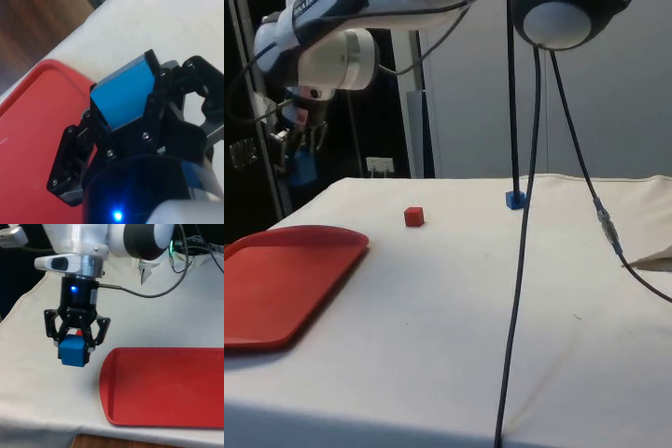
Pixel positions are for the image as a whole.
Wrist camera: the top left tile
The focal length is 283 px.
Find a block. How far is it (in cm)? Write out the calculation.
Pixel: (123, 95)
Edges: (100, 111), (154, 77)
Size in the image = sqrt((154 - 100)**2 + (111 - 77)**2) = 64 px
Actual size ~ 4.4 cm
Depth = focal length * actual size / size in the image = 283 * 4.4 / 64 = 19.5 cm
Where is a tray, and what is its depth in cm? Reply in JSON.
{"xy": [17, 163], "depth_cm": 44.1}
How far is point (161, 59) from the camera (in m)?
0.347
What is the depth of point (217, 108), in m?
0.160
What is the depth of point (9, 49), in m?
0.431
